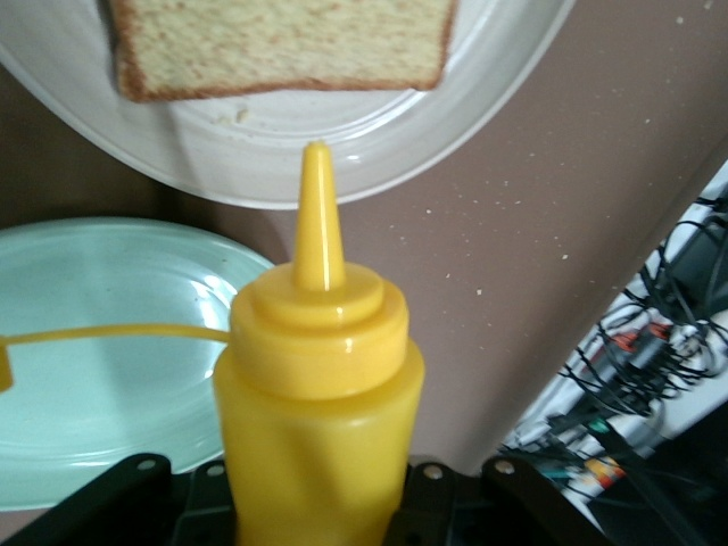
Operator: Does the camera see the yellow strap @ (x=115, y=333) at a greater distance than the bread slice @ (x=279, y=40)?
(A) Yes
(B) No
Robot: A
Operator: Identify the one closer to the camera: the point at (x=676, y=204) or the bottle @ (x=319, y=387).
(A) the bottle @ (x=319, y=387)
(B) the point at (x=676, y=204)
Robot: A
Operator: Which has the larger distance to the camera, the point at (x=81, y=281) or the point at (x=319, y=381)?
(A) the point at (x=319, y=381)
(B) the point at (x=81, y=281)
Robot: B
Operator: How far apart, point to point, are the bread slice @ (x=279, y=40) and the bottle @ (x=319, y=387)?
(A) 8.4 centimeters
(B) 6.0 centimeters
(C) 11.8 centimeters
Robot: C
